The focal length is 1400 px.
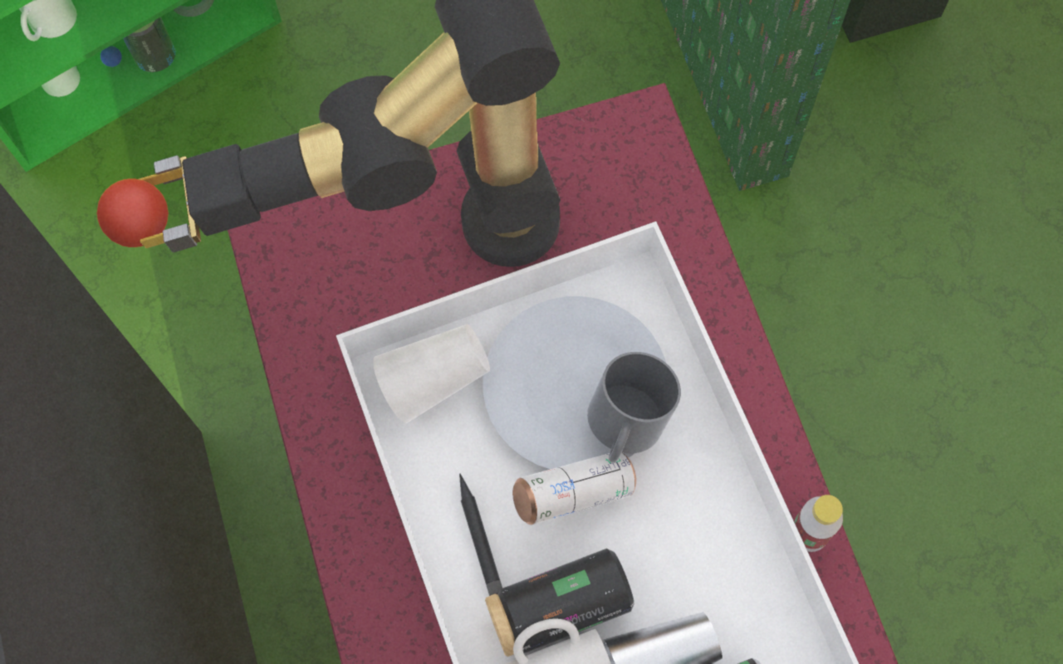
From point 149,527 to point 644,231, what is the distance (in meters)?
0.75

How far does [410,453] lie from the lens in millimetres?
1645

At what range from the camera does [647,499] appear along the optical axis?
1.62 m

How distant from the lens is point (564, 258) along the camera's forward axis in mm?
1652

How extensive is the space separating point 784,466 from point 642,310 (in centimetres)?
25.3

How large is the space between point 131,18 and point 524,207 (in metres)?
1.25

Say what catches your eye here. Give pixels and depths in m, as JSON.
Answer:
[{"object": "mug", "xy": [562, 651], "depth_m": 1.503}, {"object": "plate", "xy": [557, 375], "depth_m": 1.673}]

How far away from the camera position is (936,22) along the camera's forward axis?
277.2cm

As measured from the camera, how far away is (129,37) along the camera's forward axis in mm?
2621

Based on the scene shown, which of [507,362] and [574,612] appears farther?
[507,362]

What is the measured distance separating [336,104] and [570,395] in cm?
47.3

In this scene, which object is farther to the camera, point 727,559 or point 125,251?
point 125,251

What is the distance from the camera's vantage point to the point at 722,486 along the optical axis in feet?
5.34

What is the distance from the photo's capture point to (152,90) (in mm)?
2725

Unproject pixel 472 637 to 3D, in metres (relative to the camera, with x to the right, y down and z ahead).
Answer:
(-0.066, 0.341, 1.569)

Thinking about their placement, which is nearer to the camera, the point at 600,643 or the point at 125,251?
the point at 600,643

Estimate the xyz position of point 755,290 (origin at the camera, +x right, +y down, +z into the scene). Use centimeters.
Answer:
(41.1, -7.7, 257.5)

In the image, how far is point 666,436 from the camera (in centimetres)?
164.8
